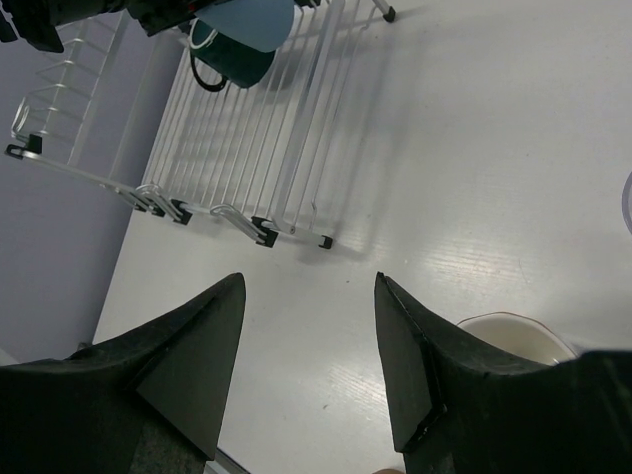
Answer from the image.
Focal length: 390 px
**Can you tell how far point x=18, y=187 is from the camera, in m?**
0.672 metres

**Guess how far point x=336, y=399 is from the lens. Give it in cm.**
40.9 centimetres

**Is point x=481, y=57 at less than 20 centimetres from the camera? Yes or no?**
no

